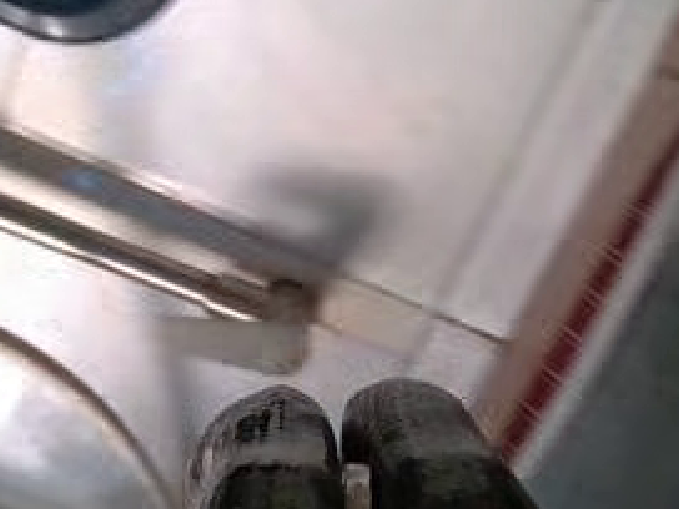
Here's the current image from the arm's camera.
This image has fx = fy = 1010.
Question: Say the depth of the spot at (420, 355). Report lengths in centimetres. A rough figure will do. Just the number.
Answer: 52

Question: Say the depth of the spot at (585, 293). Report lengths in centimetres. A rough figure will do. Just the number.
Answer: 43

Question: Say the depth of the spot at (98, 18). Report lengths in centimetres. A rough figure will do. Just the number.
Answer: 47

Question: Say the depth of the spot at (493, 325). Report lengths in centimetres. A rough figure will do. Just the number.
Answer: 51

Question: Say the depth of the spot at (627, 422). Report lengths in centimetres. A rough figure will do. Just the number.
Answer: 42

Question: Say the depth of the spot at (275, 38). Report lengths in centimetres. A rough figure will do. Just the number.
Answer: 48

